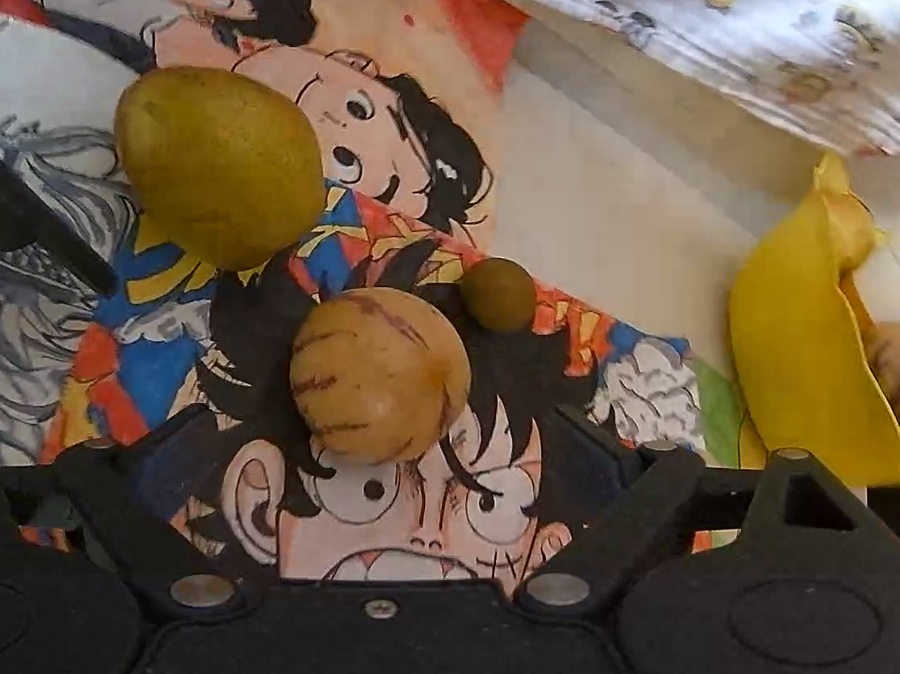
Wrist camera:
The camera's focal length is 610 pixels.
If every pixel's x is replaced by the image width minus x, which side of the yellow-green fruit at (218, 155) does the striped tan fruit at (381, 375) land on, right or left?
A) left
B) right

A

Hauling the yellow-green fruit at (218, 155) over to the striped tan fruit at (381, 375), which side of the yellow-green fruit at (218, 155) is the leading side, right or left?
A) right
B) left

A

